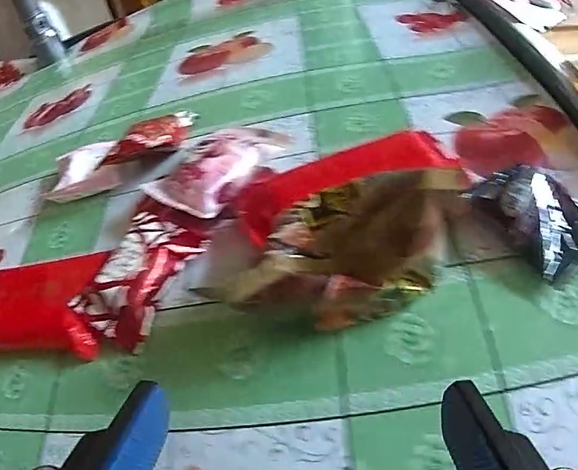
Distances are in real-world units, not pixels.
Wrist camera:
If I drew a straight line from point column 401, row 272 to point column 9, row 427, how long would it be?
I'd say 7.5in.
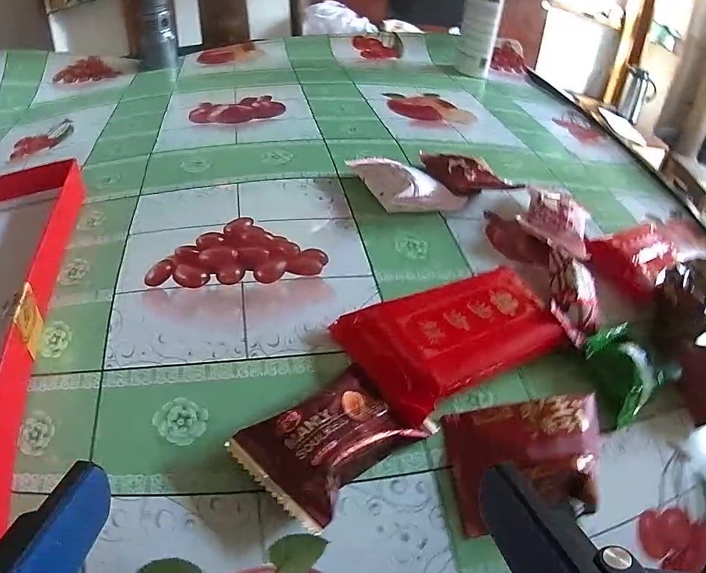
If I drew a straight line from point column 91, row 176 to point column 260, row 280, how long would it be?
I'd say 7.2in.
